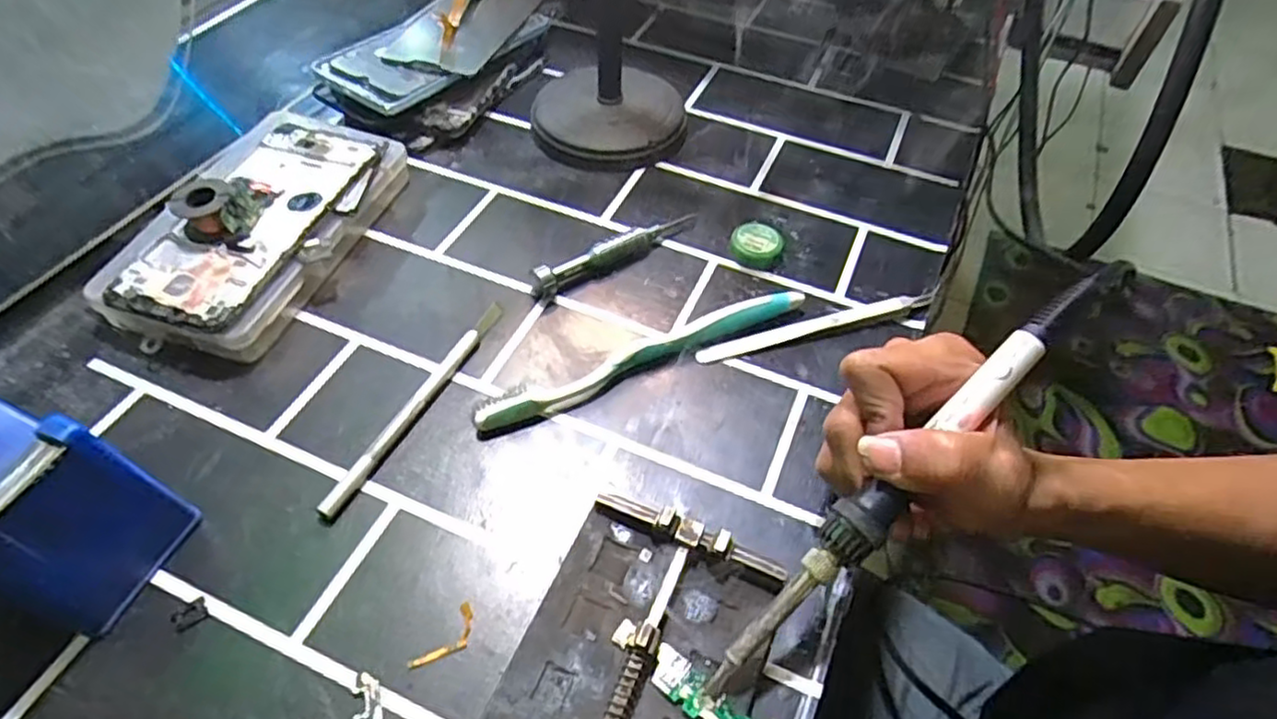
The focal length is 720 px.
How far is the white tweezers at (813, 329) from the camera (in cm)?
39.6
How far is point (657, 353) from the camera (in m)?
0.361
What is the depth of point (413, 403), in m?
0.348
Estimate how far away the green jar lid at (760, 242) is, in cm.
42.8
